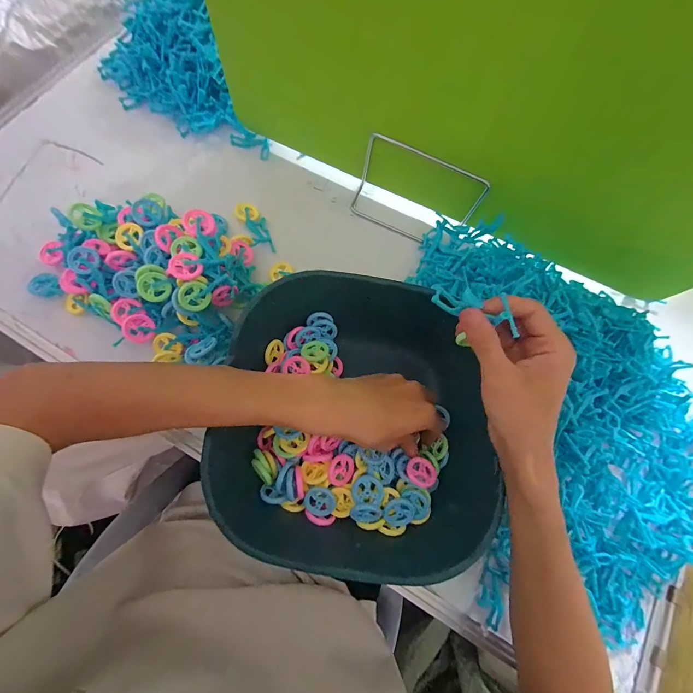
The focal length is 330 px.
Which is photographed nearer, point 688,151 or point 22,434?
point 22,434

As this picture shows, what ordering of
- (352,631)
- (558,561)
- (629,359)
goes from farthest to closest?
(629,359)
(352,631)
(558,561)

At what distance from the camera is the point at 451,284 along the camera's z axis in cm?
39.6

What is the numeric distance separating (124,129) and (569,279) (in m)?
0.630

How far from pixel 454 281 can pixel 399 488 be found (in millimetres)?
242

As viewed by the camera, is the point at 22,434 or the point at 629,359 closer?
the point at 22,434

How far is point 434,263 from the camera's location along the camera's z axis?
41.3 cm

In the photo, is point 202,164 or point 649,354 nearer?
point 649,354

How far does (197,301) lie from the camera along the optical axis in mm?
324

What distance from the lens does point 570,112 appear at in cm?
39.5

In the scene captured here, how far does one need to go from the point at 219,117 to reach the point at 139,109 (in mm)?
113

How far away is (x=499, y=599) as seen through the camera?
33.1 centimetres

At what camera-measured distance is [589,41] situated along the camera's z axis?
364 millimetres

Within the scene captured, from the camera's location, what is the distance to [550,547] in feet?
0.796

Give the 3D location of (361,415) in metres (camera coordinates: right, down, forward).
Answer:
(0.012, 0.055, 0.263)

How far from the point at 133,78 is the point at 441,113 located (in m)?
0.414

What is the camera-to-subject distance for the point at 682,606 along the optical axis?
808 millimetres

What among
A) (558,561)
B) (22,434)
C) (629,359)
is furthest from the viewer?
(629,359)

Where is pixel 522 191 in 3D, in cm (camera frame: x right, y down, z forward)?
(24.0, -21.2, 44.8)

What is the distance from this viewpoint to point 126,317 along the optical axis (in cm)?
34.0

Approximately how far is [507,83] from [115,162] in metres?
0.517

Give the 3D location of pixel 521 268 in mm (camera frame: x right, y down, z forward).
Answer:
(212, -95, 399)

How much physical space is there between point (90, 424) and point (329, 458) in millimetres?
194
